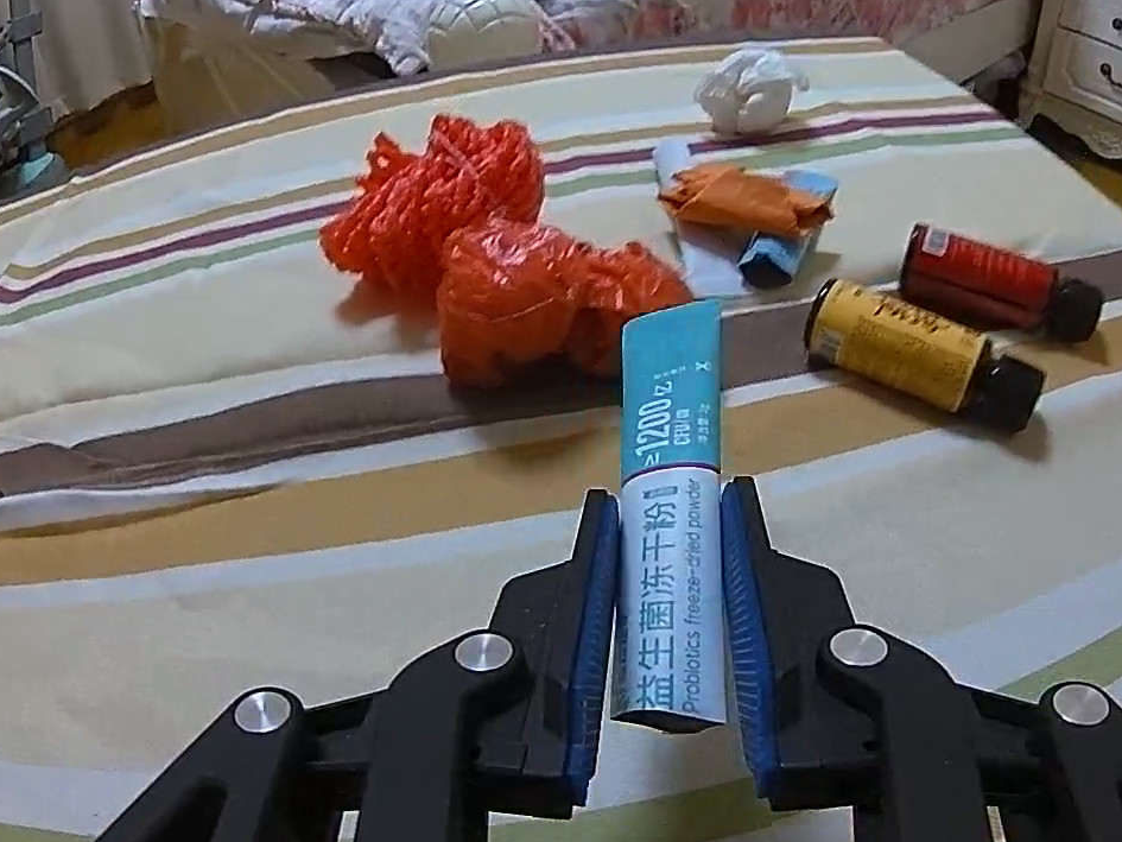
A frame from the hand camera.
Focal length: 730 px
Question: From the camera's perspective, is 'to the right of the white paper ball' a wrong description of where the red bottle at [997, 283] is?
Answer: no

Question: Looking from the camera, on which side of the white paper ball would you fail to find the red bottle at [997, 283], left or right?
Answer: left

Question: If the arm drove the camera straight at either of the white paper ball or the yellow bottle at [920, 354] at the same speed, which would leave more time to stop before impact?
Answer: the white paper ball

